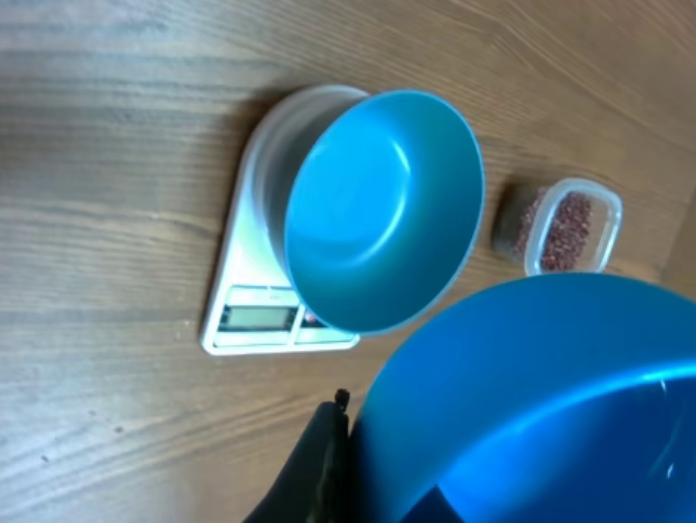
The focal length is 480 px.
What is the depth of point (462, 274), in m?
0.546
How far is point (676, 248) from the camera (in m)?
0.900
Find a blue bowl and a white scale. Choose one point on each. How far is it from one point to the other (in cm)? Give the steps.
Blue bowl: pixel (387, 194), depth ≈ 38.9 cm
White scale: pixel (259, 322), depth ≈ 38.5 cm
Offset across the image ≈ 14.4 cm
Depth offset = 38.9 − 38.5 = 0.4 cm
Distance = √(offset across the image² + depth offset²) = √(14.4² + 0.4²) = 14.4 cm
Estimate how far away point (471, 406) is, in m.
0.064
